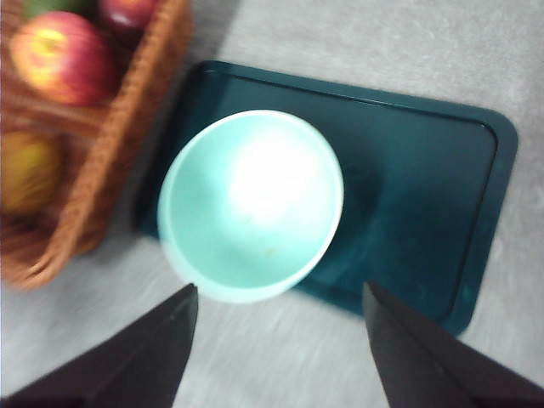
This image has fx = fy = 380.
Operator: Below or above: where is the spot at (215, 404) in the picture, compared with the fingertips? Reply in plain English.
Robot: In the picture, the spot at (215, 404) is below the fingertips.
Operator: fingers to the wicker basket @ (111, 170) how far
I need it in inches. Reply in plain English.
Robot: Measured at the fingertips, my distance to the wicker basket is 9in.
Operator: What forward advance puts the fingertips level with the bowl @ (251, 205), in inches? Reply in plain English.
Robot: For the fingertips to be even with the bowl, the arm must advance 7in.
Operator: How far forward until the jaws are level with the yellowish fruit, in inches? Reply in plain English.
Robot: Projected onto the approach axis, the distance from the fingertips to the yellowish fruit comes to 8in.
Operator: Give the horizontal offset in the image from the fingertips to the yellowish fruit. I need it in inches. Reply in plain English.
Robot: With respect to the gripper tips, the lateral displacement of the yellowish fruit is 8in to the left.
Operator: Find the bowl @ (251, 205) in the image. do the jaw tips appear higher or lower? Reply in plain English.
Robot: In the image, the jaw tips appear lower than the bowl @ (251, 205).
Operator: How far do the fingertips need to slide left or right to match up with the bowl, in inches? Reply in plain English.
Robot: The side offset from the fingertips to the bowl works out to 1in to the left.
